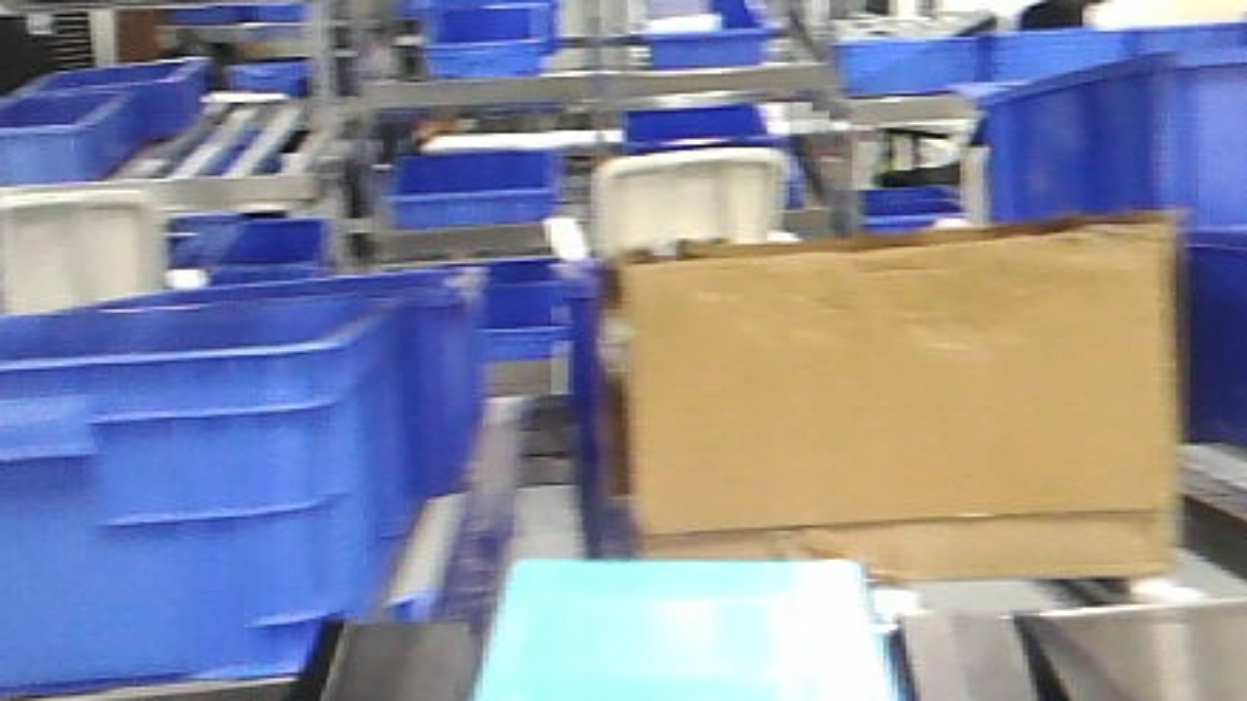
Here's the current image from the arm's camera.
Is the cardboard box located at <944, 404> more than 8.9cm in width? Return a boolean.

True

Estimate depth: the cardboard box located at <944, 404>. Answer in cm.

Roughly 74.7cm.

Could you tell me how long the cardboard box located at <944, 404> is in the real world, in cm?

Roughly 29.1cm.

